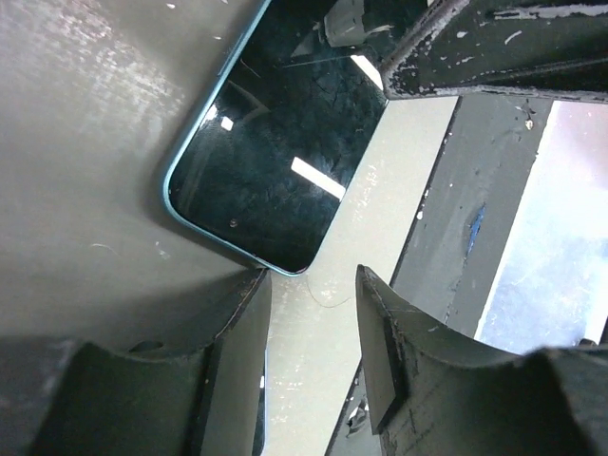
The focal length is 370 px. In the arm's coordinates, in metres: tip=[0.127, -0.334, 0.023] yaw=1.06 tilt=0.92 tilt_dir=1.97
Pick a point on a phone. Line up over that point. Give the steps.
Phone: pixel (258, 178)
Spot straight below the gripper: (300, 271)
Error right in the image ≈ -0.020 m
Error up in the image ≈ 0.040 m
Image right, in the arm's axes = (cos(yaw), sin(yaw)) = (cos(1.06), sin(1.06)) = (0.489, 0.872)
Image up, in the arm's axes = (-sin(yaw), cos(yaw)) = (-0.872, 0.489)
Move = error right × image right + error up × image up = -0.020 × (0.489, 0.872) + 0.040 × (-0.872, 0.489) = (-0.045, 0.002) m
New position = tip + move = (0.127, -0.334) + (-0.045, 0.002) = (0.082, -0.332) m
Distance to move = √((-0.045)² + 0.002²) = 0.045 m
Already lined up (within 0.02 m)? 0.045 ≥ 0.02, so no
